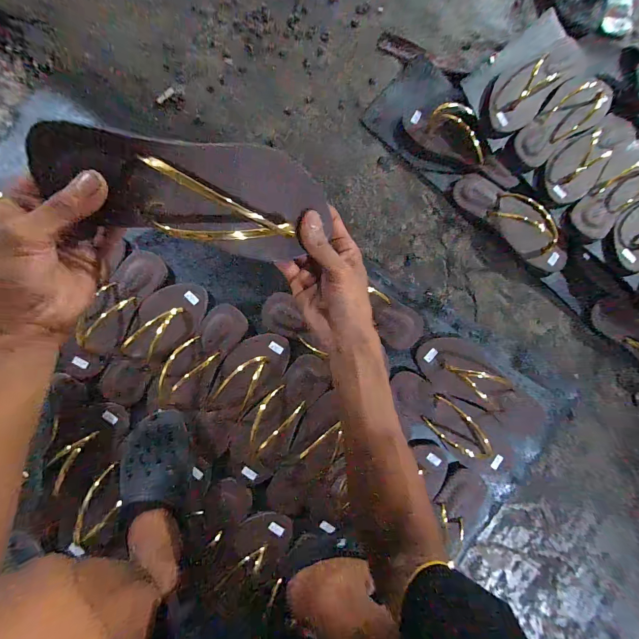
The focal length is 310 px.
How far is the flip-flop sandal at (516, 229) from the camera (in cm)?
55.5
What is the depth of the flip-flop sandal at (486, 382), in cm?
53.5
